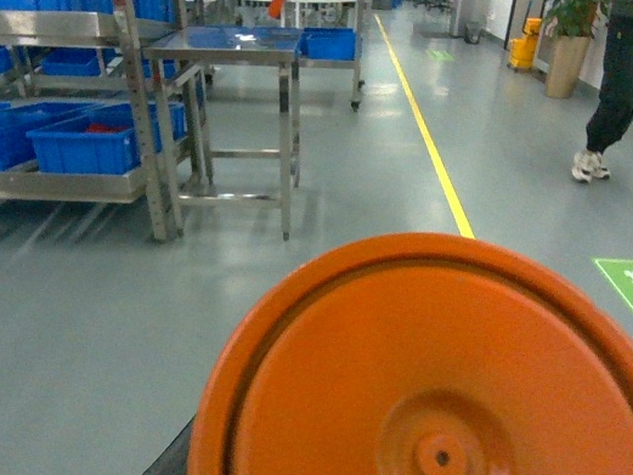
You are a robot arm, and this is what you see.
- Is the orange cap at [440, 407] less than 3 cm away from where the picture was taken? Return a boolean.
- False
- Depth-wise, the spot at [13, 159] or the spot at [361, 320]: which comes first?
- The nearer one is the spot at [361, 320].
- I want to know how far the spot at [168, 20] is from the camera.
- About 225 cm from the camera.
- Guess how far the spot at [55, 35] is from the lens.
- The depth is 154 cm.
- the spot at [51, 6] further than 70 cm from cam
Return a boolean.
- True
